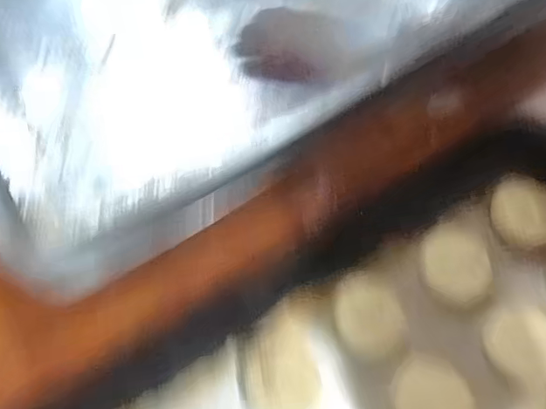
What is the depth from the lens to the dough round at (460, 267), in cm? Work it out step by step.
Opposite edges: (455, 226), (456, 307)
True size across the view ≈ 7.2 cm
Size in the image = √((456 − 455)² + (307 − 226)²) = 81 px
Focal length ≈ 490 px
Depth = focal length × true size / size in the image = 490 × 7.2 / 81 = 43.6 cm
